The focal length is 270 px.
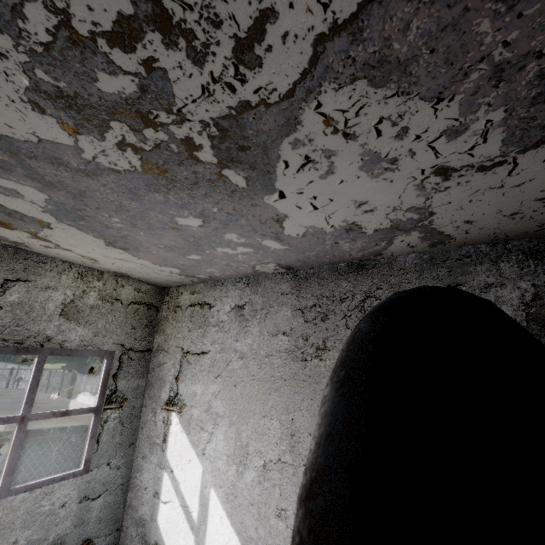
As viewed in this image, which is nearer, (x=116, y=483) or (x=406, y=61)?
(x=406, y=61)

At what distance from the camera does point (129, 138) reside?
239 centimetres

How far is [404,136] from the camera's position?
222cm

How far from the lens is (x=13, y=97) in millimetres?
2049

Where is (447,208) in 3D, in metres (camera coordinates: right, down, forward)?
(2.05, -0.75, 3.20)

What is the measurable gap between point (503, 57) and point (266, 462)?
5903mm

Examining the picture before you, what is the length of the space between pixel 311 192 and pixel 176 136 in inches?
57.2

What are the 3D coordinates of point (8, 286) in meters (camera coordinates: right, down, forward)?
(-4.86, 0.26, 5.03)

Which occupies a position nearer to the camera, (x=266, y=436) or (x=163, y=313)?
(x=266, y=436)

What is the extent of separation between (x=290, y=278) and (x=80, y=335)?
4728 millimetres

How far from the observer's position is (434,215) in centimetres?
336

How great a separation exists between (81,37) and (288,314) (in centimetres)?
470

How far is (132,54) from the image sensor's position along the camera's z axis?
171 cm

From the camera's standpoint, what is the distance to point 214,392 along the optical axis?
5898mm

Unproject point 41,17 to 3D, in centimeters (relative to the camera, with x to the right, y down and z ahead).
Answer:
(-131, -144, 154)

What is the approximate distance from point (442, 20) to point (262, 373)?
5308 millimetres

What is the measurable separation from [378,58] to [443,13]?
0.34m

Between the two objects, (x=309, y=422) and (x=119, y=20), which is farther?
(x=309, y=422)

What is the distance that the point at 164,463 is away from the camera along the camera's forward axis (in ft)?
19.9

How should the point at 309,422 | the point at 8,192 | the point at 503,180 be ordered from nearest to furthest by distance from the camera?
the point at 503,180
the point at 8,192
the point at 309,422

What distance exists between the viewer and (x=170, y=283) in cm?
742

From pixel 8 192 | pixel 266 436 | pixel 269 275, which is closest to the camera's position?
pixel 8 192

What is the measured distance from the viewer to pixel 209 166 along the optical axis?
8.84 ft
